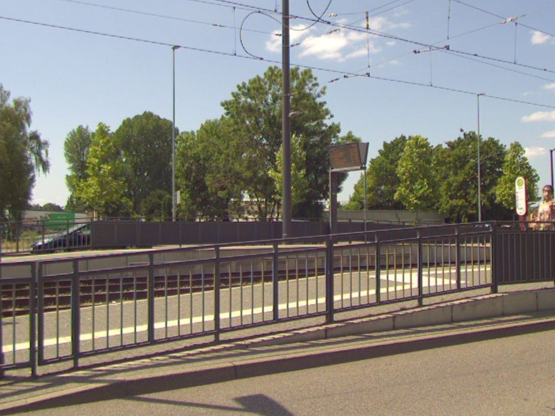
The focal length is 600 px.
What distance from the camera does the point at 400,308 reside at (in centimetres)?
714

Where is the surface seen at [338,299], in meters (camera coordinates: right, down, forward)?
(0.76, 1.12, 7.58)

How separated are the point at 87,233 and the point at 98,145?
19.9 meters

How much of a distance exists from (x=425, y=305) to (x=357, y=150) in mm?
14169

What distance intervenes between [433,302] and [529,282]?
2088 millimetres

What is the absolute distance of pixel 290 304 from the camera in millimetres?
7286

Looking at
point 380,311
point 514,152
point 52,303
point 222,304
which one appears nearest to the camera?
point 380,311

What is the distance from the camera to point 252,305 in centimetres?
744

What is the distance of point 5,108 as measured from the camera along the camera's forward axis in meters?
56.9

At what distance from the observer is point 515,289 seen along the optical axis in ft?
27.3

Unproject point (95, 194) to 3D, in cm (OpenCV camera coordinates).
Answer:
(-1100, -78, 3580)

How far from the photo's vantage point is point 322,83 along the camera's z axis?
5749 cm

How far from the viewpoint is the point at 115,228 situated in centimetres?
1828

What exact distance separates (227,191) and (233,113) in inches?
293

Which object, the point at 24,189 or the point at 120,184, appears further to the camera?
the point at 24,189

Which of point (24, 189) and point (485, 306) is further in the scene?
point (24, 189)

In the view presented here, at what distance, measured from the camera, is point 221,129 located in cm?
6320

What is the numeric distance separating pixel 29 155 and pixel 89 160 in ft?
89.9

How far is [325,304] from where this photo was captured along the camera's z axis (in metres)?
6.81

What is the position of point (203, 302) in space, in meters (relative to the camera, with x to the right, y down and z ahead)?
(-0.97, 1.17, 7.66)

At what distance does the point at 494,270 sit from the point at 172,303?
4.45 metres

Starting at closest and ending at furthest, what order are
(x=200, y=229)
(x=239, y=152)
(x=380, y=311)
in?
(x=380, y=311), (x=200, y=229), (x=239, y=152)

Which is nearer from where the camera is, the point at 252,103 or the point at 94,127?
the point at 94,127
